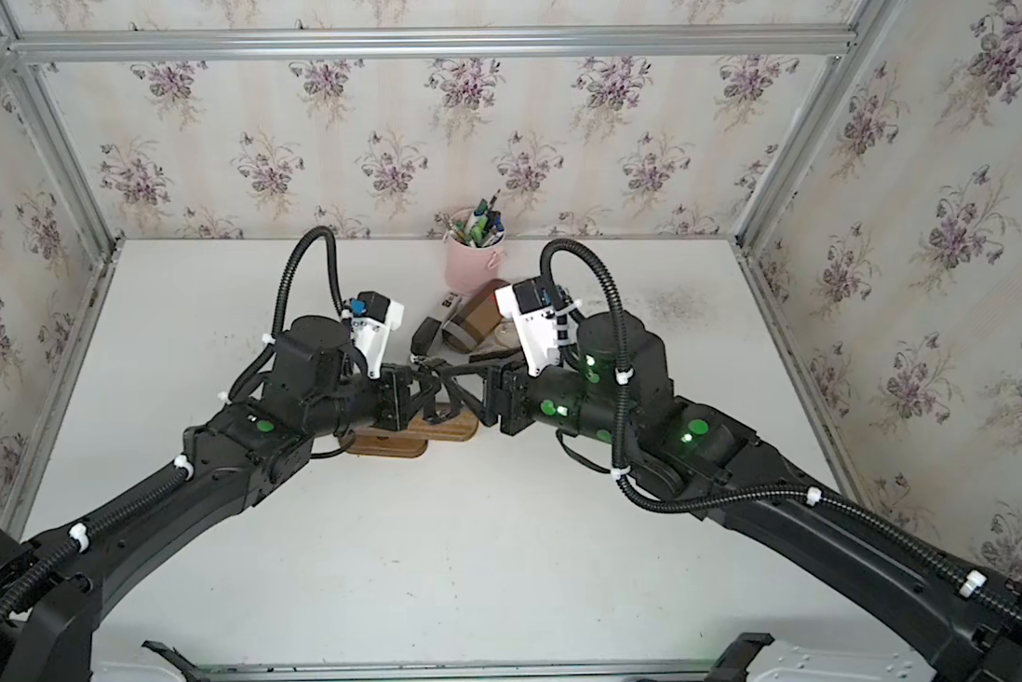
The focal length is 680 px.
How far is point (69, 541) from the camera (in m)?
0.441
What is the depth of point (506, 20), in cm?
97.5
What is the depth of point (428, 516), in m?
0.902
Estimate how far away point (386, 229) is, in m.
1.233
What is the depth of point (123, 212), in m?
1.197
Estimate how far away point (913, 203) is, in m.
0.887
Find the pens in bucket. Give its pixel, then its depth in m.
(484, 226), 1.069 m
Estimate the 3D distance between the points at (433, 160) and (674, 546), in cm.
68.8
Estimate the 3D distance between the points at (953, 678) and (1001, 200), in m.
0.565
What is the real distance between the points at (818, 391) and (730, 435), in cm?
66.3
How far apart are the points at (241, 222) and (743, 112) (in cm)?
85.8
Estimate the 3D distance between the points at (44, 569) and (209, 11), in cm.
77.3
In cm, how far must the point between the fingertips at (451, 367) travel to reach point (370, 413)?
9.9
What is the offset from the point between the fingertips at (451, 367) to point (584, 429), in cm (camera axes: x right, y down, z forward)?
11.3, 4.5, -11.2
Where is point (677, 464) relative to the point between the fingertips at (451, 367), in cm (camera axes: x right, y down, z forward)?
16.4, 5.8, -19.4
